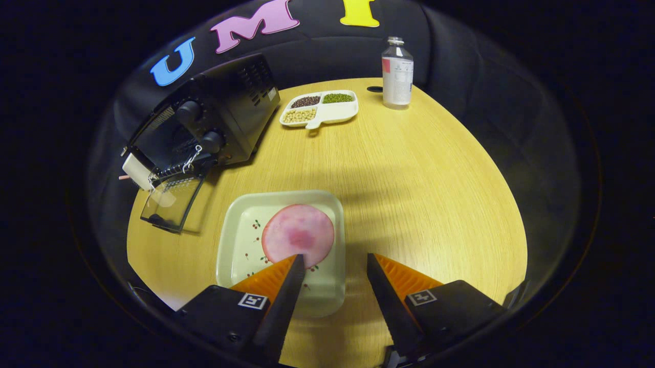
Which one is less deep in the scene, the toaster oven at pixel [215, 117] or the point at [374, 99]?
The toaster oven at pixel [215, 117].
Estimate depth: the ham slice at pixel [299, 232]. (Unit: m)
0.179 m.
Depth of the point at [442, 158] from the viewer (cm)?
20.2 cm.
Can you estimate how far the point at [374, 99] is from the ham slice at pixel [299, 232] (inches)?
13.8 in.
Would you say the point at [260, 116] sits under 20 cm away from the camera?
Nope.
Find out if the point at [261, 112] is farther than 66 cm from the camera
Nope.
